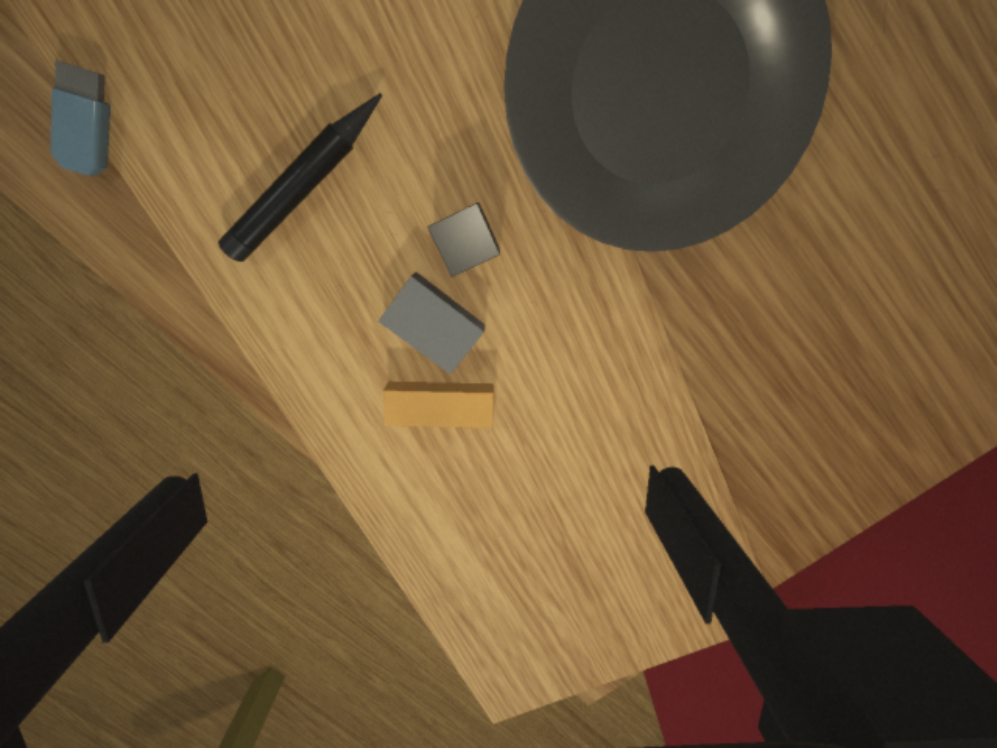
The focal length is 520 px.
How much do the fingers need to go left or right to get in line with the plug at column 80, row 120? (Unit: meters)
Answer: Left 0.208m.
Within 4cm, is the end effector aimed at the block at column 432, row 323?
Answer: Yes.
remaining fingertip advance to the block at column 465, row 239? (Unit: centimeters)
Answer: 20.4cm.
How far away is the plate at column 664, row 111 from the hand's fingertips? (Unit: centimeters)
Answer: 27.6cm.
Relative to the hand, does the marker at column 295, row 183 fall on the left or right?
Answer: Left.
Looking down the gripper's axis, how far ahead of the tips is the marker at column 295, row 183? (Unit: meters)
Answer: 0.222m.
